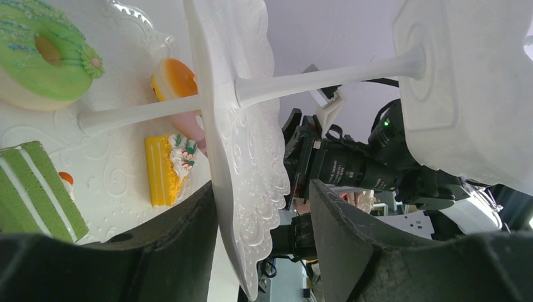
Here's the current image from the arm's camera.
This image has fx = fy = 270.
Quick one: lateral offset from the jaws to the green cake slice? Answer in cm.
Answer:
Roughly 12.4 cm left for the green cake slice.
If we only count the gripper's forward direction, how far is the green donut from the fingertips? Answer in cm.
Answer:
7.0 cm in the pointing direction.
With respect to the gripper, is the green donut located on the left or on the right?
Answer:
Left, no doubt.
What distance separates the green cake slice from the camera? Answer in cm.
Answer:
That's 14.6 cm.
